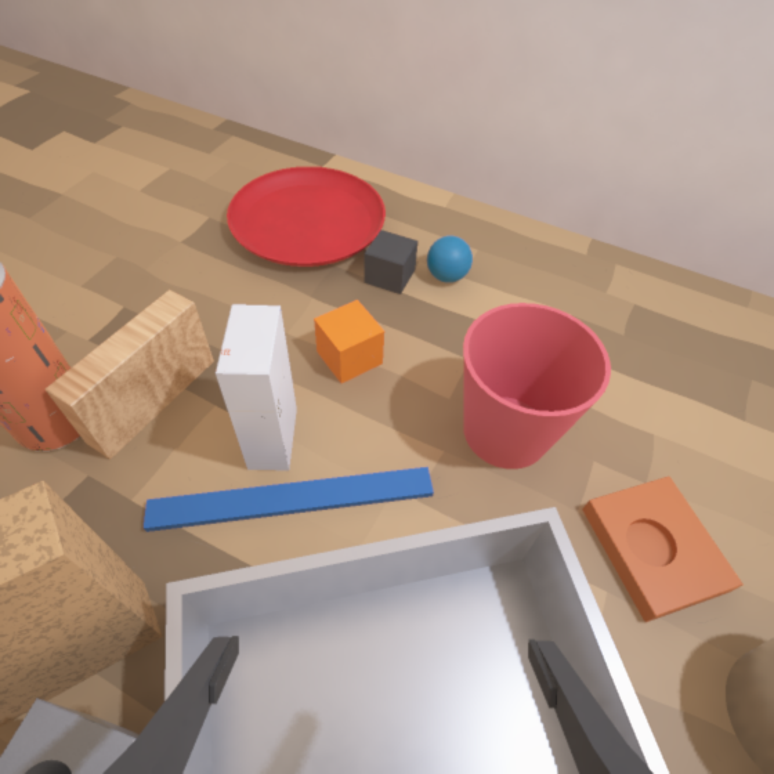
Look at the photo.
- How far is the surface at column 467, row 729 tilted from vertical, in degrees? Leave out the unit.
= 90
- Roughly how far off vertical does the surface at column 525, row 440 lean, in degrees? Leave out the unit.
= 9
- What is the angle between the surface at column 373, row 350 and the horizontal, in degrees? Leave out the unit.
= 90
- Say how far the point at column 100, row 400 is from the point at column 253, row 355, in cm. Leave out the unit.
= 11.7
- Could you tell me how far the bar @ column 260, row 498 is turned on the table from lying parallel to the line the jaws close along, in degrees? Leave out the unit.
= 9
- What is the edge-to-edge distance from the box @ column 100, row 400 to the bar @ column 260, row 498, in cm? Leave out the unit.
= 4.6
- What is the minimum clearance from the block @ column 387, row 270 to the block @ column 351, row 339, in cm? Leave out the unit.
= 5.5
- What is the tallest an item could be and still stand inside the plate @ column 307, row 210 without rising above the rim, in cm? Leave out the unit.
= 1.2
